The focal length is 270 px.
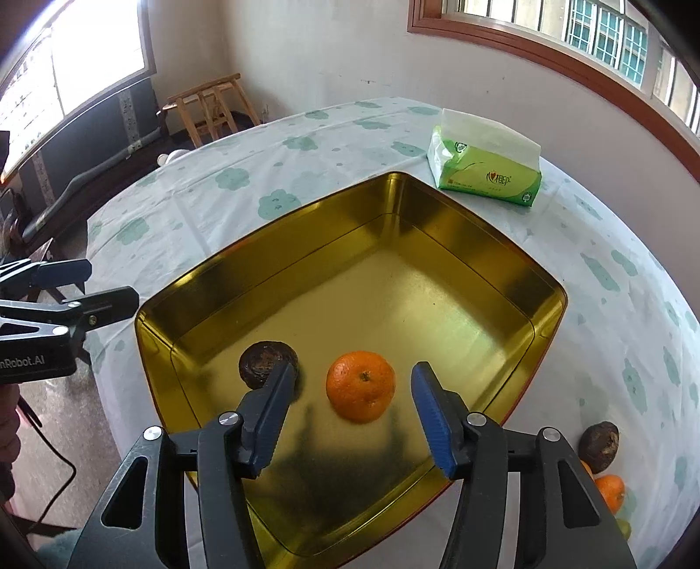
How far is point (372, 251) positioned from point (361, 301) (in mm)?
51

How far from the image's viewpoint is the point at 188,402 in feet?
0.481

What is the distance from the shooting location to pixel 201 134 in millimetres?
1160

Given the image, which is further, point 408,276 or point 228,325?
point 408,276

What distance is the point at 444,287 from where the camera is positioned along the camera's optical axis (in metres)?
0.204

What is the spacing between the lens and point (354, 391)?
0.132 metres

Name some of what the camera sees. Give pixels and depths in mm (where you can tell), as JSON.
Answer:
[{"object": "green tissue pack", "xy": [486, 175], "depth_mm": 255}, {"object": "orange", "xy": [610, 490]}, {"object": "gold-lined tin tray", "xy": [460, 245], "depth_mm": 210}]

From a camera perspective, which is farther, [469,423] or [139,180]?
[139,180]

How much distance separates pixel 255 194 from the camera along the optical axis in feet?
0.912

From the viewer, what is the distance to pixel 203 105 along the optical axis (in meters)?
0.915

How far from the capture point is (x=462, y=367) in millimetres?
167

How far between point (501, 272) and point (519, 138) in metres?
0.192

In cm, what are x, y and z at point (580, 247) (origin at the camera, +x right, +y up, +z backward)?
(29.2, 6.3, -24.6)

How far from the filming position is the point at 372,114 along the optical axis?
1.479 ft

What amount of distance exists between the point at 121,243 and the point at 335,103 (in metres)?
1.223

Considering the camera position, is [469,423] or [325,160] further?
[325,160]

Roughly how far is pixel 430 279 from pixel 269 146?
1.066 ft

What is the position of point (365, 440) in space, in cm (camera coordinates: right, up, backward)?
(0.9, -8.4, -14.1)
